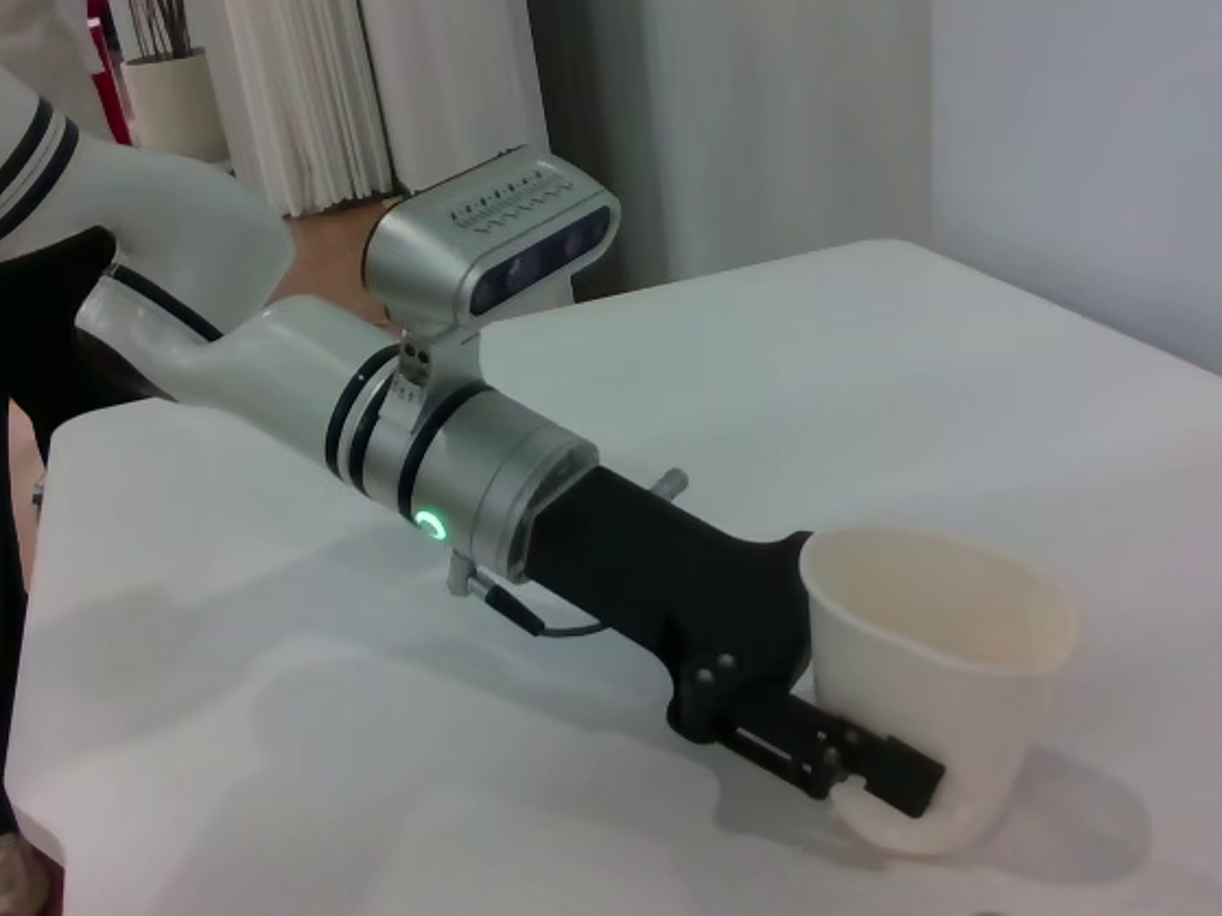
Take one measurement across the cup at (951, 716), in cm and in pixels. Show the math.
Actual size: about 10.0 cm
Endpoints: (932, 533), (965, 844)
Apparent size = sqrt((965 - 932)^2 + (844 - 533)^2) = 313 px
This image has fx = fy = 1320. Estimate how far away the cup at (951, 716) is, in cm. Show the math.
Distance = focal length * actual size / apparent size = 1320 * 10.0 / 313 = 42.2 cm
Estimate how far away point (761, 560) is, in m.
0.450
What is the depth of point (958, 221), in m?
0.985
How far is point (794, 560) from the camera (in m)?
0.449
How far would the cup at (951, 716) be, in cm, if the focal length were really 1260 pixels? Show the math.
Distance = focal length * actual size / apparent size = 1260 * 10.0 / 313 = 40.3 cm
